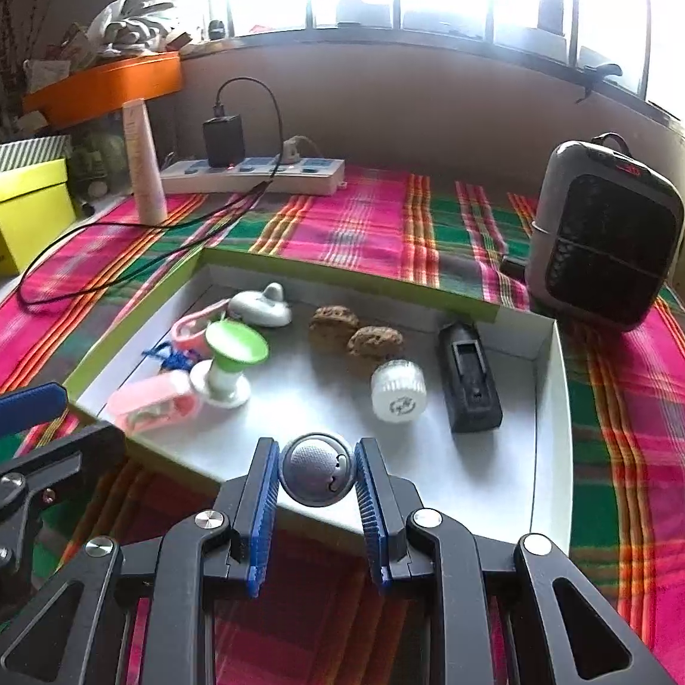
Check which of the white cap and the power strip is farther from the camera. the power strip
In this image, is the white cap narrower than 4 centimeters? yes
What's the camera's distance to the small heater? 17.2 centimeters
